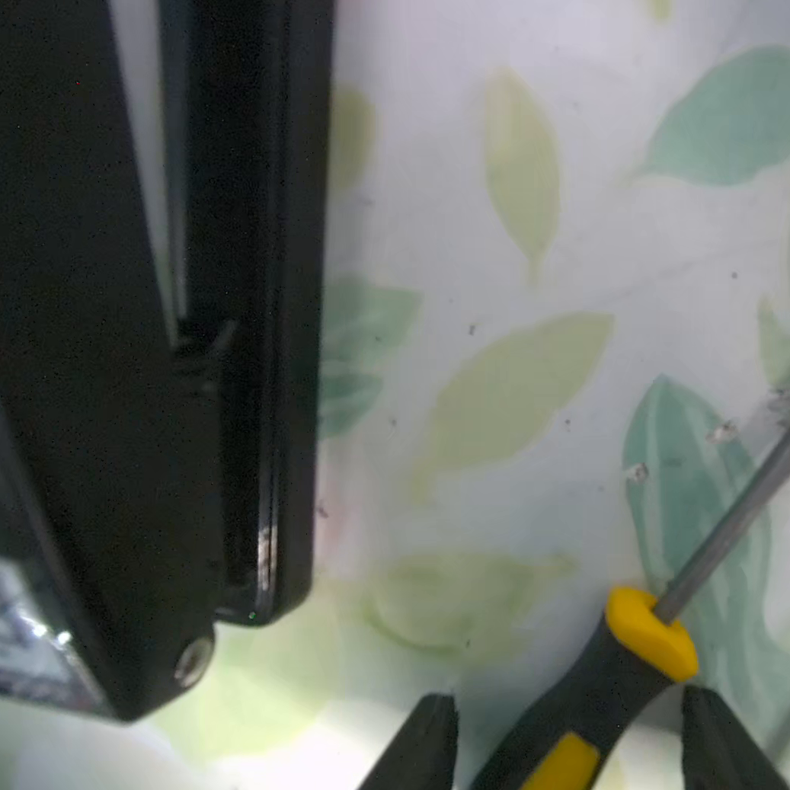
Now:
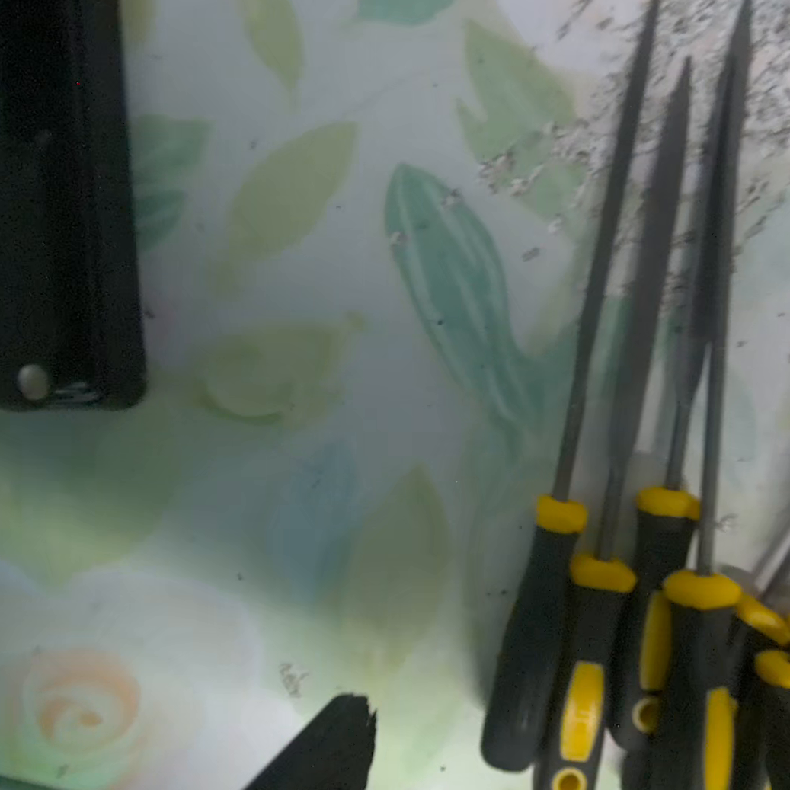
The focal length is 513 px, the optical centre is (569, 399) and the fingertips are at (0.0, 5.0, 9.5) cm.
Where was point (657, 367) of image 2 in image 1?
out of view
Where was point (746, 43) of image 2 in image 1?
out of view
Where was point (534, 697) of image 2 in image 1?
out of view
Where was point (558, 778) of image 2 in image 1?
out of view
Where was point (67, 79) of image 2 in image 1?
[262, 247]
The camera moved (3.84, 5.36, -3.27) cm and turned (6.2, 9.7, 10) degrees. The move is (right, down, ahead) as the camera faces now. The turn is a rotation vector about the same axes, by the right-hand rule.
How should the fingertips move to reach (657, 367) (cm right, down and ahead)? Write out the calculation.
Same point in image 1: out of view, so can't triangulate
Depth ≈ 12.8 cm
Right of the camera = (x - centre x) × depth / focal length = (657 - 569) × 12.8 / 513 = 2.2 cm
Down from the camera = (y - centre y) × depth / focal length = (367 - 399) × 12.8 / 513 = -0.8 cm
From the fingertips = (right, down, depth) - fingertips = (2.2, -0.8, 12.8) - (0.0, 5.0, 9.5) = (2.2, -5.8, 3.3) cm
Would the fingertips close on that exact spot? no
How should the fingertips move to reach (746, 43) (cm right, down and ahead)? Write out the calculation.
Same point in image 1: out of view, so can't triangulate
Depth ≈ 12.0 cm
Right of the camera ≈ 4.1 cm
Down from the camera ≈ -7.8 cm
From the fingertips = (right, down, depth) - fingertips = (4.1, -7.8, 12.0) - (0.0, 5.0, 9.5) = (4.1, -12.8, 2.5) cm
Would the fingertips close on that exact spot? no
